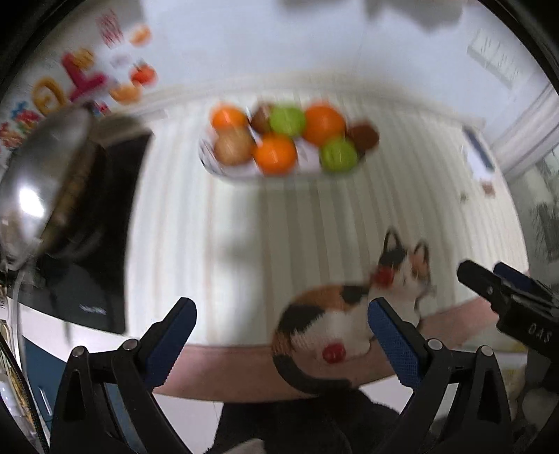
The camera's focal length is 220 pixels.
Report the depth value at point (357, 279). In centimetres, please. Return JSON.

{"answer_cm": 28.7}

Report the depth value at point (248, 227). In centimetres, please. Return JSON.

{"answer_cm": 30.4}

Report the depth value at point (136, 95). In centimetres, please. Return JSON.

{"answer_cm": 31.9}

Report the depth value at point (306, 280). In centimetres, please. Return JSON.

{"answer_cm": 28.5}

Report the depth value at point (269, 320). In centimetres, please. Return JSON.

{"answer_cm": 26.8}

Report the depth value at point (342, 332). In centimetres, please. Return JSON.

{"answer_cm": 26.5}

